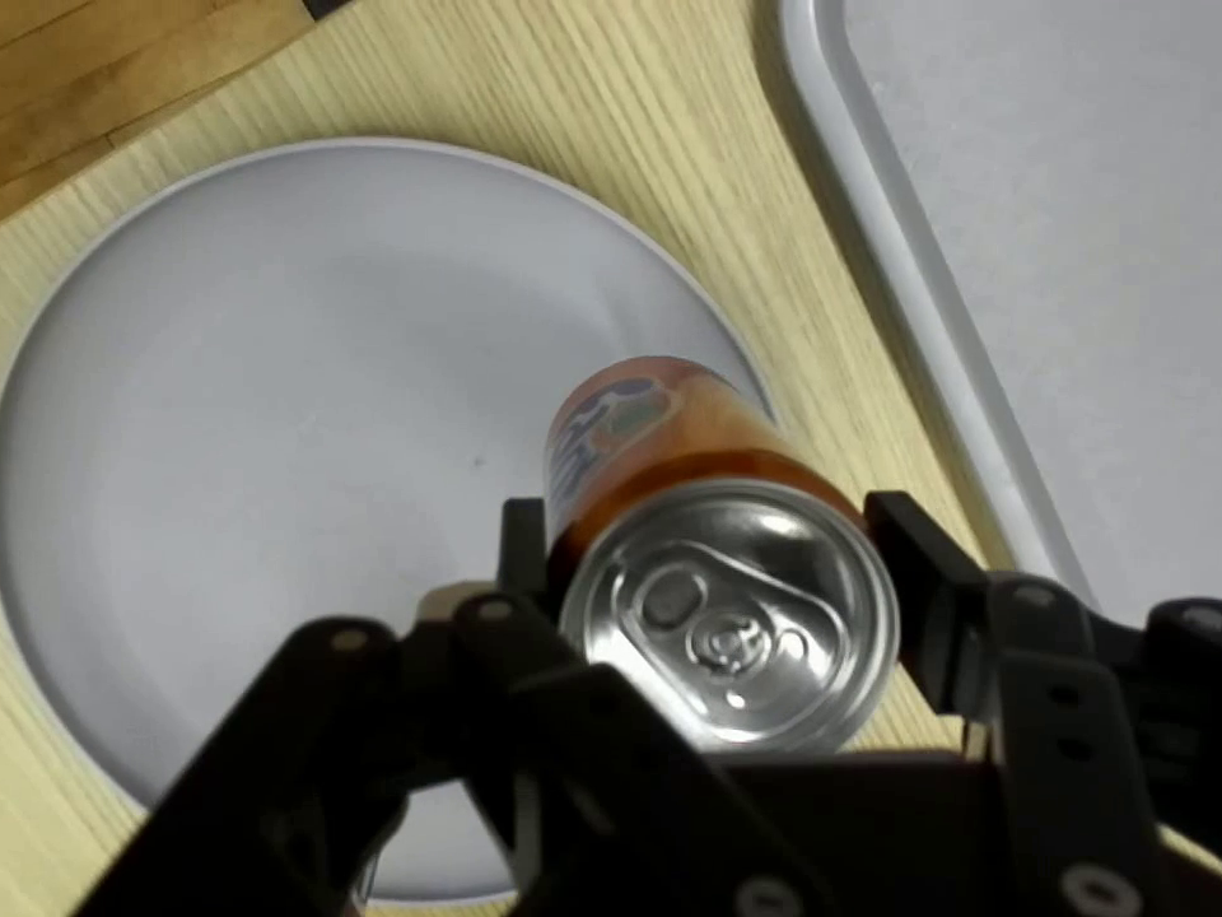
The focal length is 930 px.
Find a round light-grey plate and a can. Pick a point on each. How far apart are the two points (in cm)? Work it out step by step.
Round light-grey plate: pixel (309, 348), depth ≈ 29.5 cm
Can: pixel (717, 568), depth ≈ 14.2 cm
Difference across the image ≈ 11.1 cm
Depth difference = 29.5 - 14.2 = 15.3 cm
Distance = √(difference across the image² + depth difference²) = √(11.1² + 15.3²) = 18.9 cm
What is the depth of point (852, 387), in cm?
29.4
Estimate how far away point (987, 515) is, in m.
0.30
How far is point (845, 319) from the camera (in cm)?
28.8
